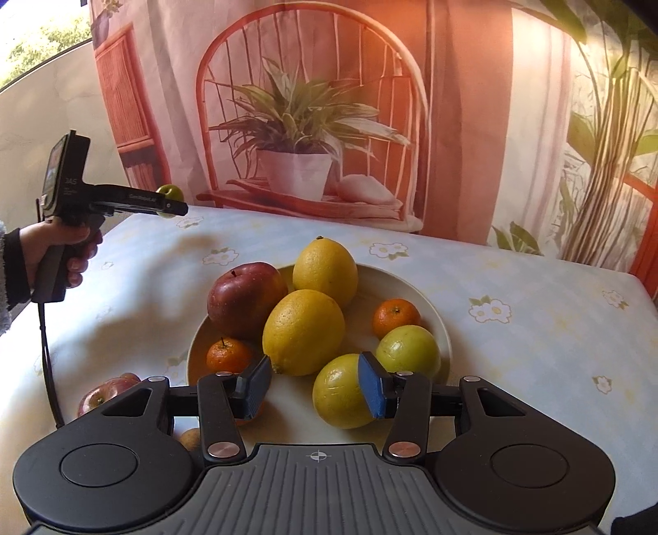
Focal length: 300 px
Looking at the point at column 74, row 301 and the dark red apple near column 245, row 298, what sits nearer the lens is the dark red apple near column 245, row 298.
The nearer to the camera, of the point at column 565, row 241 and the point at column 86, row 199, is the point at column 86, row 199.
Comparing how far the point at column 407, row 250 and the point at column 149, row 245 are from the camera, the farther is the point at column 149, row 245.
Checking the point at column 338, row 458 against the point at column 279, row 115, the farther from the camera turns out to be the point at column 279, row 115.
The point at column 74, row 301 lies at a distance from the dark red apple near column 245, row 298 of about 30 centimetres.
